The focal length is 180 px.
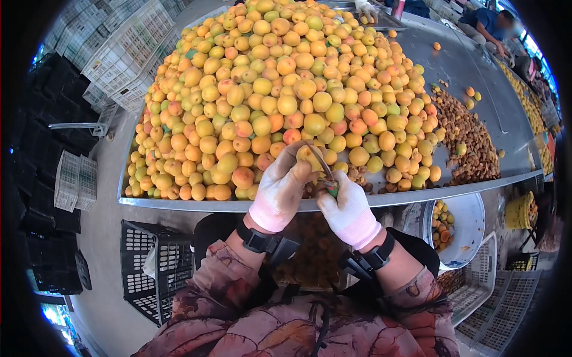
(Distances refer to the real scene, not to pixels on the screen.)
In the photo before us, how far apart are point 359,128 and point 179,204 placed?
46.9 cm

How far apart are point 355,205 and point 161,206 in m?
0.465

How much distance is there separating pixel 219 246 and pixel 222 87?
32.7 centimetres

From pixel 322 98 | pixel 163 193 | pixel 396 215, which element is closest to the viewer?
pixel 322 98

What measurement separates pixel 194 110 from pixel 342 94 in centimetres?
34.7

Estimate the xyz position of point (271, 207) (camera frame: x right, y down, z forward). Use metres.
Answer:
(-0.025, 0.045, 0.252)

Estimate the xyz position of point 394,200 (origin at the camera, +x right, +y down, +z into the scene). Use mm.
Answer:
(220, 52, 339)

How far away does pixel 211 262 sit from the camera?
0.256m

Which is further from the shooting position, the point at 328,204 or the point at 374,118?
the point at 374,118

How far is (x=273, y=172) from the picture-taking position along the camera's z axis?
275mm

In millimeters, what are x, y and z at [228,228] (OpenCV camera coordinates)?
(-126, 109, 353)

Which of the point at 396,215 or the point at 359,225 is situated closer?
the point at 359,225

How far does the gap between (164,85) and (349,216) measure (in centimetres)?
60.0

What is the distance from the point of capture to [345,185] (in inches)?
10.01

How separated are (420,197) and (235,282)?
16.15 inches

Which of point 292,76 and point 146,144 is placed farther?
point 146,144

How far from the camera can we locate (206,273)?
25.4cm

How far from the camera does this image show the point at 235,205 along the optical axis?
0.382m

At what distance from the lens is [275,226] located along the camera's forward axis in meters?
0.272

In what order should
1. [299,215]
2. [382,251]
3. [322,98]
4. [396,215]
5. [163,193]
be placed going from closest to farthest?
1. [382,251]
2. [322,98]
3. [163,193]
4. [299,215]
5. [396,215]

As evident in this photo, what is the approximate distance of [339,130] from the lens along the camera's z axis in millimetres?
410

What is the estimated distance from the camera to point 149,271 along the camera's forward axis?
0.522 m

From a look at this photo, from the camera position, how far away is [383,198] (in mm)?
347
